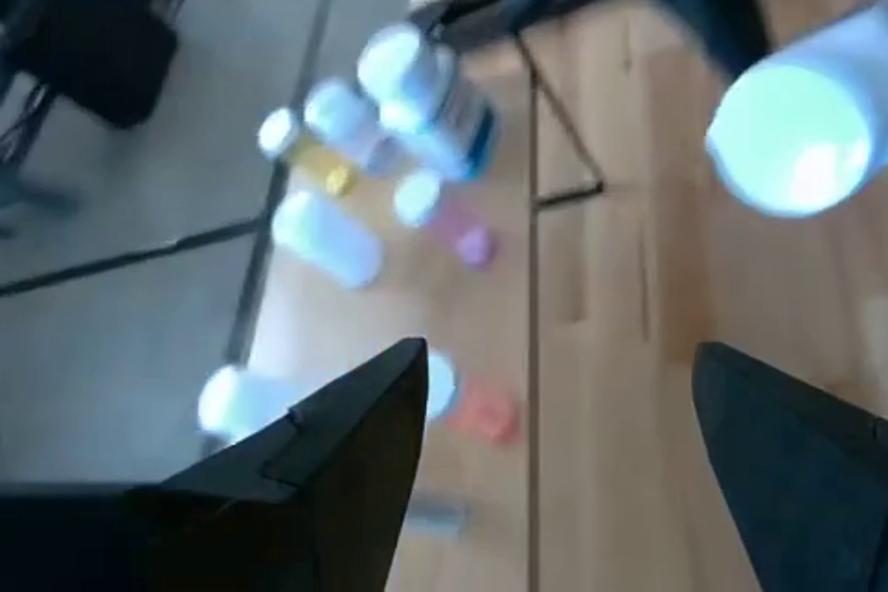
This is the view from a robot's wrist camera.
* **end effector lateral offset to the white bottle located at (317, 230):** left by 0.12 m
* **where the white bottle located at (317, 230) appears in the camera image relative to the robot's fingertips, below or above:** above
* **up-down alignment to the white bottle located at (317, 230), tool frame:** down by 0.04 m
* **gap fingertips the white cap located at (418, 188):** 0.19 m
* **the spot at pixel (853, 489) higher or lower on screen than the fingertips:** lower
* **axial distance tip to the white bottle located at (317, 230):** 0.21 m
